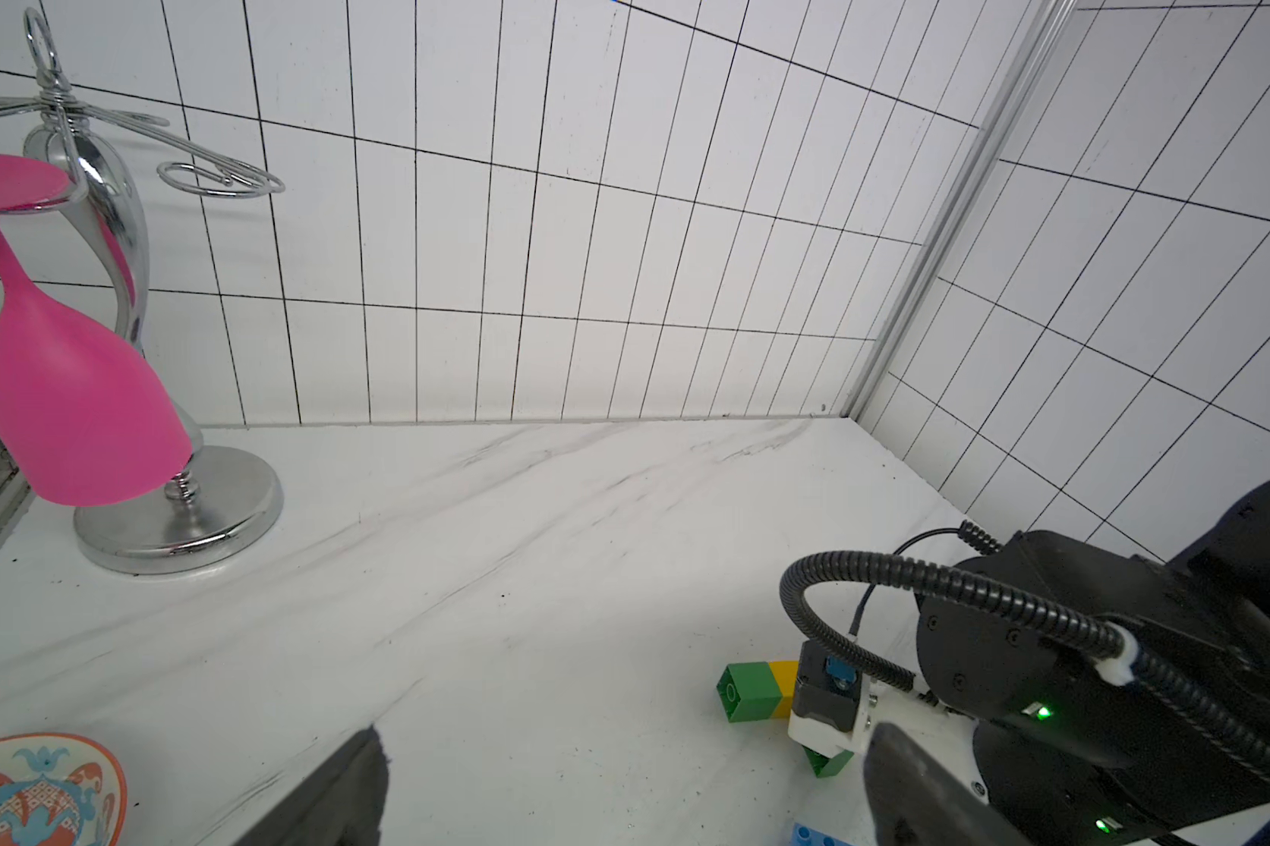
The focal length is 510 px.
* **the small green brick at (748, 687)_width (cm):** 4.8
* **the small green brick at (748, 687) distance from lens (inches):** 16.3
